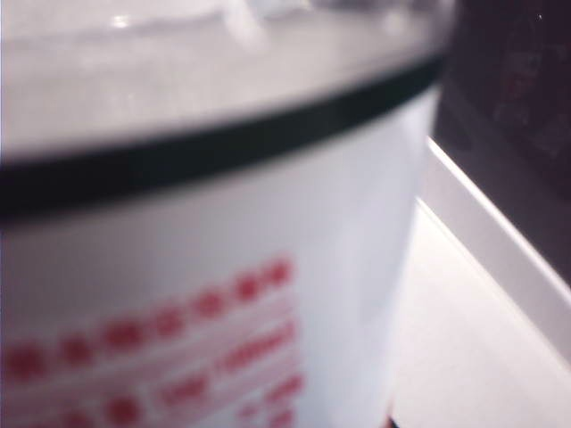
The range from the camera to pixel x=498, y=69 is 41.0 cm.
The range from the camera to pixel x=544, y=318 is 43.7 cm.
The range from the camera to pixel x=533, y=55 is 39.1 cm.
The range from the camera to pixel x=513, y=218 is 44.6 cm.
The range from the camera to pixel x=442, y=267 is 41.0 cm.
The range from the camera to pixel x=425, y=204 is 46.2 cm.
